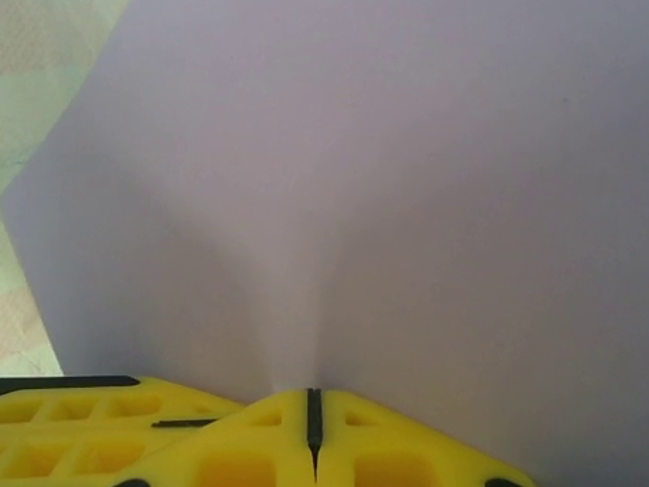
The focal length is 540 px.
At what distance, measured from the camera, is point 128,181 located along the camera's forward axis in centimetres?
11.9

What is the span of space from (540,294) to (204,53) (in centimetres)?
6.4

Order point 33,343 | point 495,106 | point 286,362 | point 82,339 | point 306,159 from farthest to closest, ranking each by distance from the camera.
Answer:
point 33,343 > point 82,339 > point 286,362 > point 306,159 > point 495,106

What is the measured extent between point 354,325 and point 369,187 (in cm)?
2.4

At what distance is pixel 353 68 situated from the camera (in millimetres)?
70

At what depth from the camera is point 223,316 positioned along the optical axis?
0.362 ft

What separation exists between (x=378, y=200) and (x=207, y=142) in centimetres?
3.8

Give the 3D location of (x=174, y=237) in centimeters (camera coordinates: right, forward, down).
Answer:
(-3.2, 11.4, -0.1)

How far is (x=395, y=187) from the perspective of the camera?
0.235ft

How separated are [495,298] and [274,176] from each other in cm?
4.0

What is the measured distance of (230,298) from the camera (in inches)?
4.20

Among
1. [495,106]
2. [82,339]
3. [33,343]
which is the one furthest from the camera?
[33,343]

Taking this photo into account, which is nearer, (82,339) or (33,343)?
(82,339)

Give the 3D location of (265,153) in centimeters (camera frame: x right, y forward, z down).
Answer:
(-1.0, 8.6, -1.5)

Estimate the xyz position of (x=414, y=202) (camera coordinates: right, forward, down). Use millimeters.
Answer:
(12, 70, -6)

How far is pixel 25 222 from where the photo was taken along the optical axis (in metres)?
0.17

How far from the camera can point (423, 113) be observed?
0.07 metres

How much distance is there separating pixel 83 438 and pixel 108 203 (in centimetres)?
5.7

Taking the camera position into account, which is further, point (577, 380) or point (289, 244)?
point (289, 244)

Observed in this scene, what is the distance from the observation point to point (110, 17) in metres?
0.10

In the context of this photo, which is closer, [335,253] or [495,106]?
[495,106]

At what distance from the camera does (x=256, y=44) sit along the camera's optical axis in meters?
0.08

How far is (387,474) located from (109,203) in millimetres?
92
